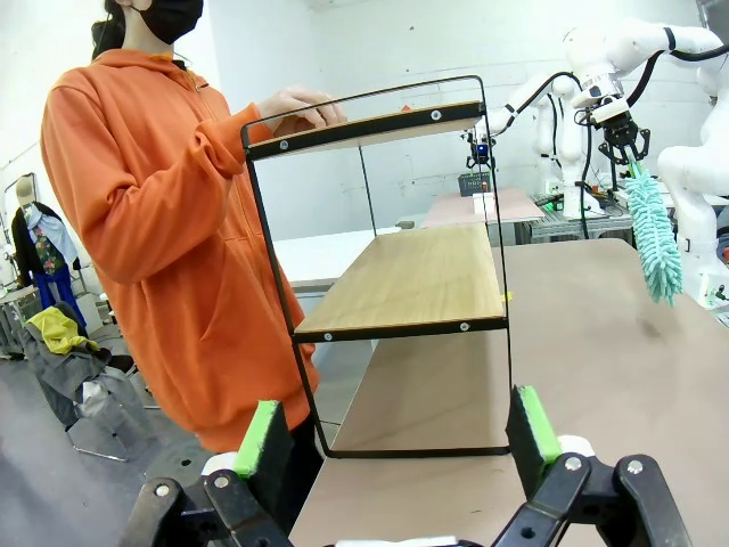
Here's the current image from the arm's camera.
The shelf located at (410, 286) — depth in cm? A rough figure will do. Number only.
46
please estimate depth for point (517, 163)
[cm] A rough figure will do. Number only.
322
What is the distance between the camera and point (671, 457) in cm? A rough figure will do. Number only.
31
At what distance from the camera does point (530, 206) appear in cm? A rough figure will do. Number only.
197
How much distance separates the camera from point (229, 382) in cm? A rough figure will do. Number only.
58
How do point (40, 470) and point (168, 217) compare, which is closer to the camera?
point (168, 217)
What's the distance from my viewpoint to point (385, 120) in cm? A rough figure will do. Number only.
31
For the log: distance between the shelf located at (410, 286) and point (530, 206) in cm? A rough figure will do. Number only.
175
